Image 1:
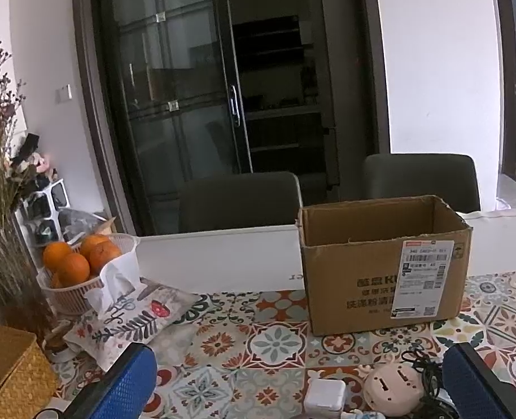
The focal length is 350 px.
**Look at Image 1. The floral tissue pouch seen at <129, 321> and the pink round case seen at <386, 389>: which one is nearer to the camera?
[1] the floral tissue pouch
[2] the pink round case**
2

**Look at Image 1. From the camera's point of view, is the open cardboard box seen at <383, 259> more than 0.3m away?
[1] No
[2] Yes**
2

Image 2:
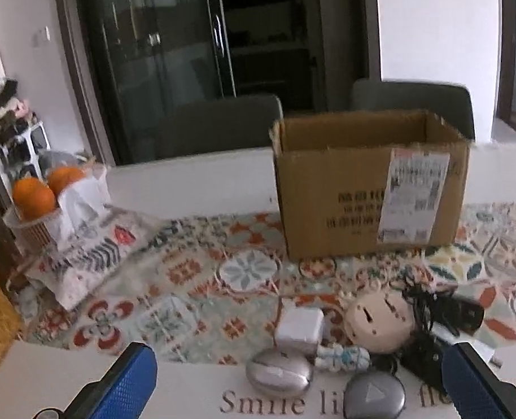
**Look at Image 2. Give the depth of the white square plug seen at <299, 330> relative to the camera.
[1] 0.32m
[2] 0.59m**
1

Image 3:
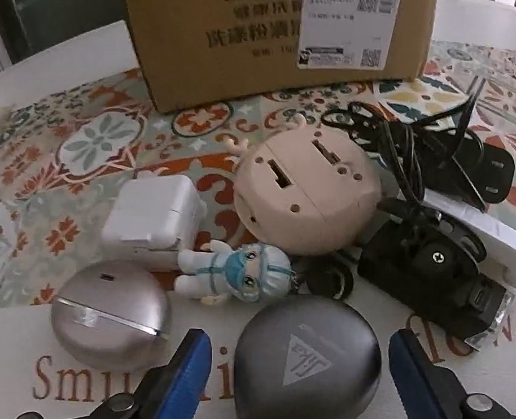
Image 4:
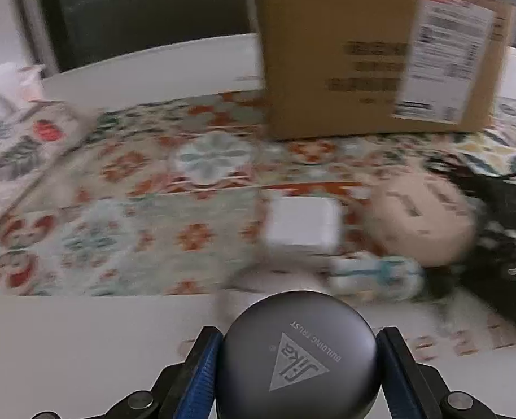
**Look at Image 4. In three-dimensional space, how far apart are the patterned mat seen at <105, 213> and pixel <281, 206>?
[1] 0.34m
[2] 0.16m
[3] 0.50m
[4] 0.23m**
2

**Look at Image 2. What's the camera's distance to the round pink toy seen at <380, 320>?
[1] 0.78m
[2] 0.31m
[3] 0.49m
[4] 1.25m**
2

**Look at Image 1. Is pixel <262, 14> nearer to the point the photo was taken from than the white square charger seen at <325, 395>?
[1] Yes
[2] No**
2

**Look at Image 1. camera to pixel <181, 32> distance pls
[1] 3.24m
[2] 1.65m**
2

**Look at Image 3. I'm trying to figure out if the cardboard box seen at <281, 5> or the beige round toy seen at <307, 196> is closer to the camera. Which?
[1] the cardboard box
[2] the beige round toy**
2

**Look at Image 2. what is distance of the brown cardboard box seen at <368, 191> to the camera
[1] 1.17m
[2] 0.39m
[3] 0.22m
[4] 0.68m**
2

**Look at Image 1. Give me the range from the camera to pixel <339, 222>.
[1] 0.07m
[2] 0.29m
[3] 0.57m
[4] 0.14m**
3

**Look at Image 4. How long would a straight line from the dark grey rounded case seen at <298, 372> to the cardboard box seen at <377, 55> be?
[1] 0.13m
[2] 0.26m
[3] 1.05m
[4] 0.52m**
2

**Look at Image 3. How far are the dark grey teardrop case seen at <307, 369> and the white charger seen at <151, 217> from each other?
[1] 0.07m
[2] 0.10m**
2

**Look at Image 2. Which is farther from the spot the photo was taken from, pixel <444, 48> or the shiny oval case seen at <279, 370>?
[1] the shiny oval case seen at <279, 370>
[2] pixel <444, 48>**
2

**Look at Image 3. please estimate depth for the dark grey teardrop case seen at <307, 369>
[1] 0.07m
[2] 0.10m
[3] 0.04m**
2

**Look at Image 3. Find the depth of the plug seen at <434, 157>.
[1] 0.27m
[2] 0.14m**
2

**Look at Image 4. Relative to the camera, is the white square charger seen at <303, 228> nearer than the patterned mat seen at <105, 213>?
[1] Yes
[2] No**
1

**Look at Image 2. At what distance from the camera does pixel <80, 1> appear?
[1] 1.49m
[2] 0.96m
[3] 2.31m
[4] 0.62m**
1

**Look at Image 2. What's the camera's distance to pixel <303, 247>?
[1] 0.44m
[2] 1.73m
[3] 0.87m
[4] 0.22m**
1

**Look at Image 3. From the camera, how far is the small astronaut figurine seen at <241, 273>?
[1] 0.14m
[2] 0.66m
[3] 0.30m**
1

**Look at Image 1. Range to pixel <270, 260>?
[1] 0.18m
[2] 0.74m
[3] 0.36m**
2

